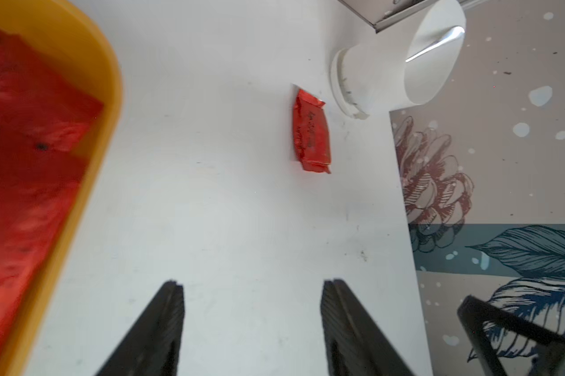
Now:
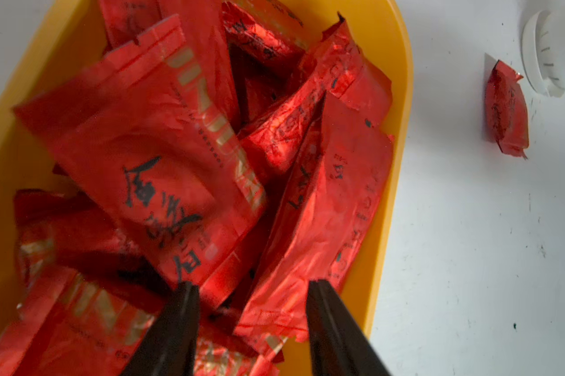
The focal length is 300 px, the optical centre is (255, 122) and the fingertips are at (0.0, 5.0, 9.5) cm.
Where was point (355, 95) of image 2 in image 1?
[19, 118]
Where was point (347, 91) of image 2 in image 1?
[4, 114]
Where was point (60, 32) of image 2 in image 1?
out of view
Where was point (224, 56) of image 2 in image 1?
out of view
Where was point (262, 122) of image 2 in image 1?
out of view
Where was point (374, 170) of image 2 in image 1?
[42, 196]
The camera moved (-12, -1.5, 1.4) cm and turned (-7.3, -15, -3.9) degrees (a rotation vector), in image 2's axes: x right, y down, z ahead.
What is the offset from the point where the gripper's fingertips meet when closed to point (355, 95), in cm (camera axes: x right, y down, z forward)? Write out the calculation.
Match in image 1: (19, 118)
Lens distortion: small
Corrected for the turn = (19, 118) rotated by (7.3, 15, 3.9) degrees = (126, 71)
Disparity in x = 126 − 355 = -229 px
Pixels from centre = 126 − 255 = -129 px
Depth = (focal length × move right − pixels from centre × move ahead) ÷ disparity = (300 × (-12) − (-129) × 1.4) ÷ (-229) = (-3600 − (-180.6)) ÷ (-229) = -3419.4 ÷ (-229) = 14.9 cm
Right of the camera = (x − centre x) × depth ÷ focal length = (355 − 255) × 14.9 ÷ 300 = 5.0 cm
Down from the camera = (y − centre y) × depth ÷ focal length = (95 − 122) × 14.9 ÷ 300 = -1.3 cm
Offset = (right, down, depth) − fingertips = (5.0, -1.3, 14.9) − (0.0, 5.0, 9.5) = (5.0, -6.3, 5.4) cm
Is that point where the fingertips would close? no
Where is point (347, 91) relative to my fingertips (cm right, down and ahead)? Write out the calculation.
Match in image 1: (4, 114)
Lens distortion: small
Corrected for the turn = (4, 114) rotated by (7.3, 15, 3.9) degrees = (115, 67)
Disparity in x = 115 − 347 = -232 px
Pixels from centre = 115 − 255 = -140 px
Depth = (focal length × move right − pixels from centre × move ahead) ÷ disparity = (300 × (-12) − (-140) × 1.4) ÷ (-232) = (-3600 − (-196)) ÷ (-232) = -3404 ÷ (-232) = 14.7 cm
Right of the camera = (x − centre x) × depth ÷ focal length = (347 − 255) × 14.7 ÷ 300 = 4.5 cm
Down from the camera = (y − centre y) × depth ÷ focal length = (91 − 122) × 14.7 ÷ 300 = -1.5 cm
Offset = (right, down, depth) − fingertips = (4.5, -1.5, 14.7) − (0.0, 5.0, 9.5) = (4.5, -6.5, 5.2) cm
Is that point where the fingertips would close? no
